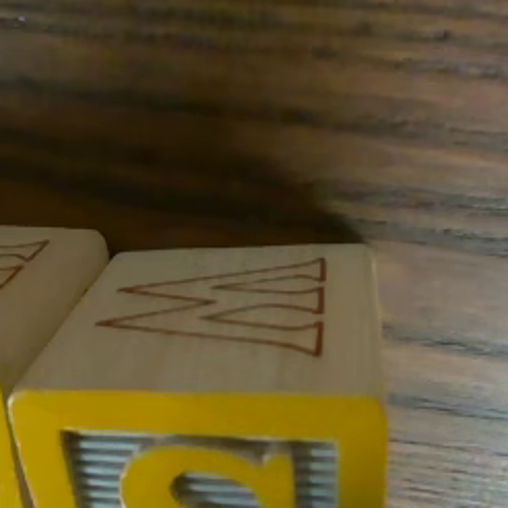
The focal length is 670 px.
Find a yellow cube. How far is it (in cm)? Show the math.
Pixel: (201, 399)
Edge pixels: (21, 455), (385, 455)
Apparent size = 385 - 21 = 364 px
True size: about 2.9 cm
Distance from the camera = focal length * true size / apparent size = 670 * 2.9 / 364 = 5.3 cm
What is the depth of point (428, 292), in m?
0.074
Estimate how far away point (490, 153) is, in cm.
6.6
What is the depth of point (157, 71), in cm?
6.9
